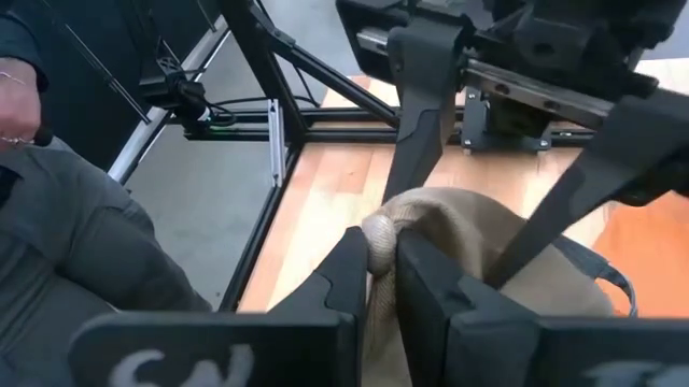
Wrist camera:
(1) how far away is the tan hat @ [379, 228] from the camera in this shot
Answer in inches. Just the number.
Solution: 3.9
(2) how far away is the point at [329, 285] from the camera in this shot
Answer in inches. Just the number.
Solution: 2.8
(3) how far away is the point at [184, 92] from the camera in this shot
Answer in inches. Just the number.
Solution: 27.4
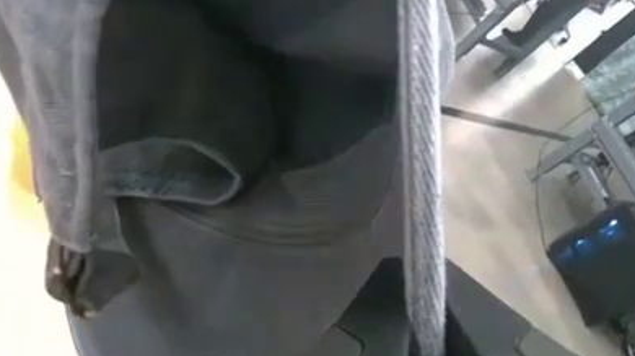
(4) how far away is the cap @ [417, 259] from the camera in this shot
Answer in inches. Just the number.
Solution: 3.0
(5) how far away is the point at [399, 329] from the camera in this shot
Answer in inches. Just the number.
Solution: 2.8
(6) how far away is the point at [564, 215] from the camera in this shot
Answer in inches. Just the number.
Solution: 121.3
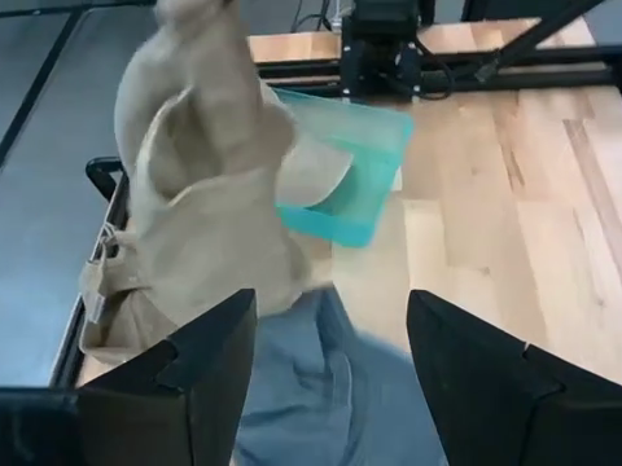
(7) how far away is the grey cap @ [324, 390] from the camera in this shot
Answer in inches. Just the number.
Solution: 14.9
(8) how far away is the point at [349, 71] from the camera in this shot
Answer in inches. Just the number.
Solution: 26.4
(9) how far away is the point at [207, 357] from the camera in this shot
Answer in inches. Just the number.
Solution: 2.7
